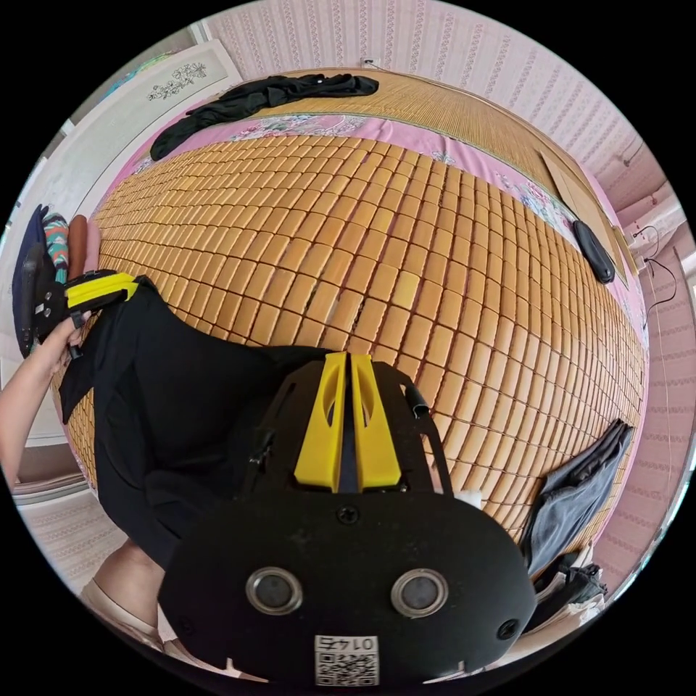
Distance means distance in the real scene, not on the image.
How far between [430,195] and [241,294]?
1.034 ft

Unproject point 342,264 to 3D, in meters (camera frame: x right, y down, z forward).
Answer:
(-0.004, -0.108, 0.233)

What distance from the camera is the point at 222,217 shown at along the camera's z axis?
0.254 meters

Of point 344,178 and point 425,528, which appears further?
point 344,178

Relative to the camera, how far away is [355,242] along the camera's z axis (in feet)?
0.775

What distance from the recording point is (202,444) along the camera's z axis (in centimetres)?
20.2

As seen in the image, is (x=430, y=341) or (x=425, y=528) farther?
(x=430, y=341)

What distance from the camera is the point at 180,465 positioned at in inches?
7.70

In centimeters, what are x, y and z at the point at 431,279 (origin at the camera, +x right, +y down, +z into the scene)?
(10.5, -9.0, 22.4)

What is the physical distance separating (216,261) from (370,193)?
0.248 metres

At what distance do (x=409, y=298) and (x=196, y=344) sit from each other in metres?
0.271

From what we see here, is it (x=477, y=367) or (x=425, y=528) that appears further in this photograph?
(x=477, y=367)

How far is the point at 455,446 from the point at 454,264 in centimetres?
22.4

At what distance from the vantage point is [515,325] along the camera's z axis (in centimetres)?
21.5

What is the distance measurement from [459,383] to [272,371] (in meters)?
0.208

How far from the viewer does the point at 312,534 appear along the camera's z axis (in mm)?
39

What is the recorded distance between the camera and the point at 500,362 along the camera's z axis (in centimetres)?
20.8

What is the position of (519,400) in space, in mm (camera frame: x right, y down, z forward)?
(224, 60, 201)

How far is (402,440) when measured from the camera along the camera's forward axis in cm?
6.9

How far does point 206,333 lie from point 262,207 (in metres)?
0.208

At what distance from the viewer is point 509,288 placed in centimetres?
22.0
